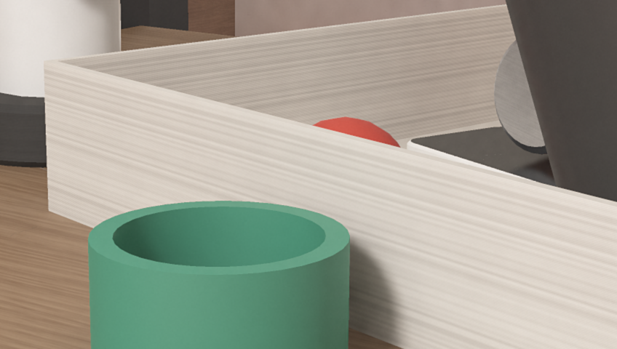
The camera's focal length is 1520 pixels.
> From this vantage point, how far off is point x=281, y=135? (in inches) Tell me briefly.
About 23.7 in from the camera.
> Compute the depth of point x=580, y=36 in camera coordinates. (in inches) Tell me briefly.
20.4 in or so.
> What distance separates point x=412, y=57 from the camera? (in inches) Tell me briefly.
About 35.1 in.
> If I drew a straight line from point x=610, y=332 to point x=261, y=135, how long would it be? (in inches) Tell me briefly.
Just about 7.1 in.
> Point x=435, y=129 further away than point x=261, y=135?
Yes
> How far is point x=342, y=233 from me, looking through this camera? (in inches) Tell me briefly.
I'd estimate 21.4 in.
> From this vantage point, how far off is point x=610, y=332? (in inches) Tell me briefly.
It's roughly 19.3 in from the lens.
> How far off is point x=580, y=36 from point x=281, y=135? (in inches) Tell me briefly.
About 5.4 in, straight-line.
